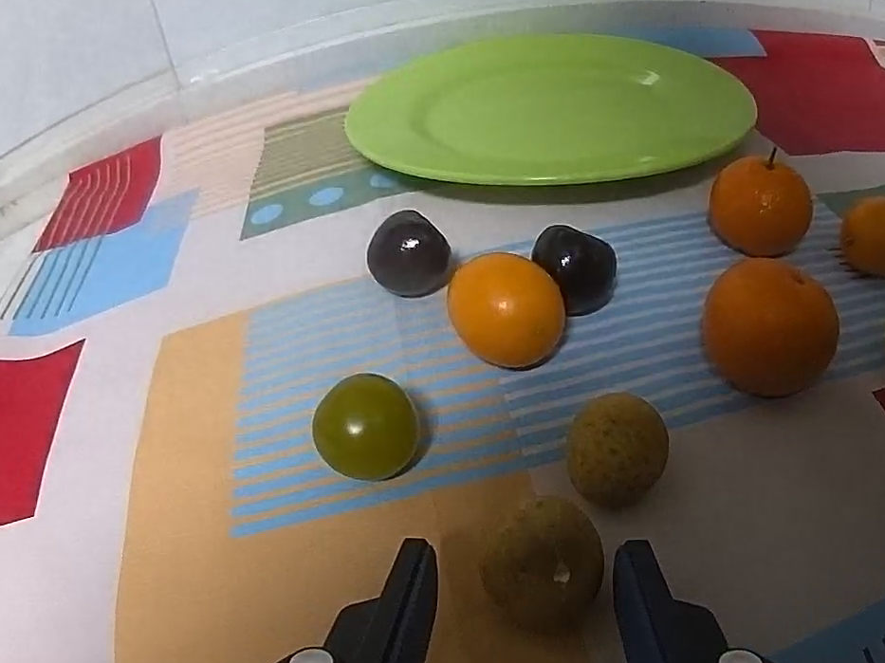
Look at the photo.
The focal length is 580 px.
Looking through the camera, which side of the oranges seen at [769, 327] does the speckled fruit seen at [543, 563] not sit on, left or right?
right

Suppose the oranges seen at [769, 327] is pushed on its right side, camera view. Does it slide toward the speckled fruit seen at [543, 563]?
yes

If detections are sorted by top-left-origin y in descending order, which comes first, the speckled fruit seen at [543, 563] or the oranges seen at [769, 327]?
the speckled fruit

